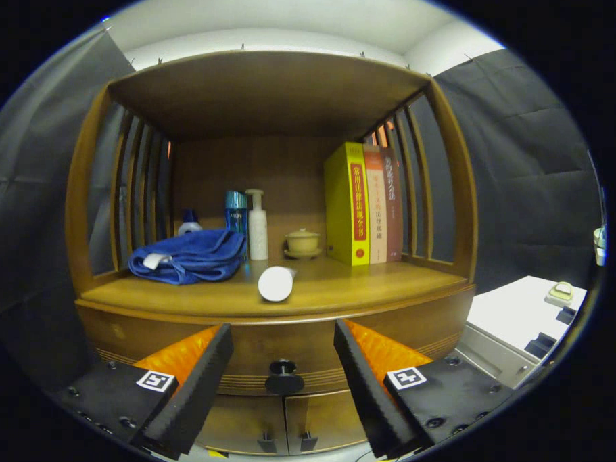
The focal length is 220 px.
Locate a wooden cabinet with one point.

(x=116, y=337)

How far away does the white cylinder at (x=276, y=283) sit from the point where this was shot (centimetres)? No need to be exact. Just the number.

25

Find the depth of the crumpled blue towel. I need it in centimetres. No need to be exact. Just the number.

32

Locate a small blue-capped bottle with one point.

(x=189, y=222)

